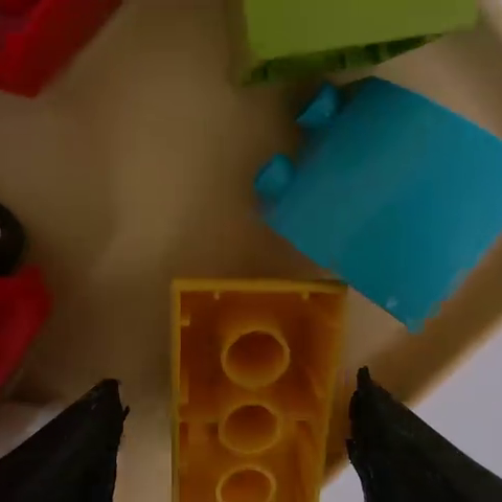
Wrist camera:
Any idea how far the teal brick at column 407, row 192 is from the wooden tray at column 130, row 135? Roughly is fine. Approximately 2 in
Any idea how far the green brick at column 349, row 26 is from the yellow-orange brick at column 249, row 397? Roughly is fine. Approximately 3 in
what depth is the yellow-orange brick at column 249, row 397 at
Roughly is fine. Approximately 3 in
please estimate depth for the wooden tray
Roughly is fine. Approximately 3 in
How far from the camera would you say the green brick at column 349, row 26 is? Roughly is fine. Approximately 2 in
